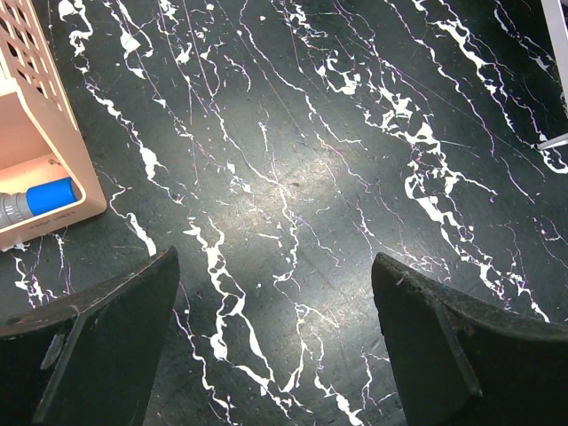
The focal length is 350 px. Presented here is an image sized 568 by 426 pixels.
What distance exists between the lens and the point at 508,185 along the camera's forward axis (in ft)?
1.069

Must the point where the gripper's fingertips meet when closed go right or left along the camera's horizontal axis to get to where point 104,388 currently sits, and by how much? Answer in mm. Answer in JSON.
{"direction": "left", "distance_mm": 42}

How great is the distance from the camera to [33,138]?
250 mm

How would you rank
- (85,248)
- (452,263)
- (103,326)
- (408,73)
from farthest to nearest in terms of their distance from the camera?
(408,73)
(452,263)
(85,248)
(103,326)

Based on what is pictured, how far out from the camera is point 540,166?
1.092 ft

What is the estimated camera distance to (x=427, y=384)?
0.303 ft

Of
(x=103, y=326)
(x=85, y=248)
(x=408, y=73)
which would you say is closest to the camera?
(x=103, y=326)

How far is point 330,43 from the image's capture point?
32.6 centimetres

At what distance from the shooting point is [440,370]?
8.5 cm

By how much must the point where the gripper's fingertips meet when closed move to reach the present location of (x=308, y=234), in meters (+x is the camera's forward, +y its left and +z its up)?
(0.148, -0.028, 0.002)

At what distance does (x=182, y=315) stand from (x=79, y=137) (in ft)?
0.547

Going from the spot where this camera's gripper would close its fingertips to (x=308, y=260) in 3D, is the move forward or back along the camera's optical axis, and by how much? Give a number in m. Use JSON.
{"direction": "forward", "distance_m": 0.145}

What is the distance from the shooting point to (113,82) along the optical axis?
297 mm

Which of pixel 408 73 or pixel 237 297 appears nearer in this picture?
pixel 237 297

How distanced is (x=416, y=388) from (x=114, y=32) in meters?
0.346

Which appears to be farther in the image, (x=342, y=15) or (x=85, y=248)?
(x=342, y=15)

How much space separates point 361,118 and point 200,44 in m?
0.160

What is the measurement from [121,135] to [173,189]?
6.4 centimetres

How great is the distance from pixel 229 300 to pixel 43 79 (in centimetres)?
21.8

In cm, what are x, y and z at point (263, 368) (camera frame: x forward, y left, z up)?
(27.8, 1.2, -12.3)

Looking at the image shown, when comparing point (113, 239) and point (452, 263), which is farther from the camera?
point (452, 263)

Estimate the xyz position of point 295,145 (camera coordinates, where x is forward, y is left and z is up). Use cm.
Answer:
(30.7, -1.6, 6.2)

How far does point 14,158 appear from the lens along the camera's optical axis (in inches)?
10.47

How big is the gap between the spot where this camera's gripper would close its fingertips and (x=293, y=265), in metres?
0.146

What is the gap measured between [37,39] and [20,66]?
0.260ft

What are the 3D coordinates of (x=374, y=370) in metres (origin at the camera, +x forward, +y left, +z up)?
(0.288, -0.081, -0.129)

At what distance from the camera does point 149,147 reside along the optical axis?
0.292m
